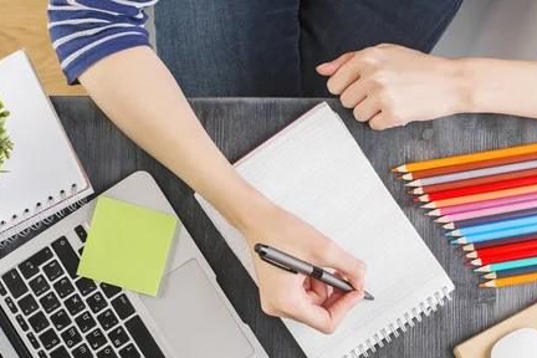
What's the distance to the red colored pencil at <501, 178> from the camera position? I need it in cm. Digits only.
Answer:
86.8
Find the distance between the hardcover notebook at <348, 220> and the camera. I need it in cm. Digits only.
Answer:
86.1
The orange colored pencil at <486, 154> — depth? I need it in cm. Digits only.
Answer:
87.1
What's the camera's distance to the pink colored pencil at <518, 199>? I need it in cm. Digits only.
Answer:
86.6
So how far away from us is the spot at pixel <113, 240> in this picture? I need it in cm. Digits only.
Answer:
85.3
